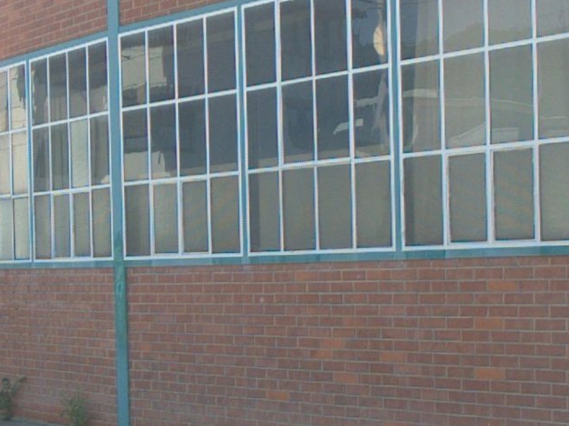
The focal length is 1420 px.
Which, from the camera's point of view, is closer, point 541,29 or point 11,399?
point 541,29

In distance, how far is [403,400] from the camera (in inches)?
413

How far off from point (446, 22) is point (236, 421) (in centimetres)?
365

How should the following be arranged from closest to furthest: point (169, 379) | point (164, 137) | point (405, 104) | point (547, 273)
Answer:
point (547, 273) → point (405, 104) → point (169, 379) → point (164, 137)

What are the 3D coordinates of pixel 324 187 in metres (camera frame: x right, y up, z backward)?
(0.33, 0.20, -11.65)

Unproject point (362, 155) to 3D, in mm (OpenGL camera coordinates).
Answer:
(609, 427, -11342)

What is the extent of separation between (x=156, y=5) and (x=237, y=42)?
1.23 m

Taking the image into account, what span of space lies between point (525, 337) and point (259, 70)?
3869 millimetres

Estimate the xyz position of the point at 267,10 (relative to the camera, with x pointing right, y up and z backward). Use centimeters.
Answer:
(-14, 154, -1145)

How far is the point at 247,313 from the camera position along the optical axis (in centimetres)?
1165

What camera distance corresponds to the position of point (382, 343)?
417 inches

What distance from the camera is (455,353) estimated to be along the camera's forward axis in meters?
10.1

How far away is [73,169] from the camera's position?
13556 mm

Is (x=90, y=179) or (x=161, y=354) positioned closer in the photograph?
(x=161, y=354)

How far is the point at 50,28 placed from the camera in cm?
1386

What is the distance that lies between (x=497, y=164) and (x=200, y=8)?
3368mm

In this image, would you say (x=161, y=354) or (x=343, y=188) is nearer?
(x=343, y=188)

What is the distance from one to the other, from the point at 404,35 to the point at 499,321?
212 cm

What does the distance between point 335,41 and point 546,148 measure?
7.79 feet

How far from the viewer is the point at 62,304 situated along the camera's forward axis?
13.8m

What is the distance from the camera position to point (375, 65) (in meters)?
10.6

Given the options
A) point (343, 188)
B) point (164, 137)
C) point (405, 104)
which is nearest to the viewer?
point (405, 104)

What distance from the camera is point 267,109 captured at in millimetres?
12391
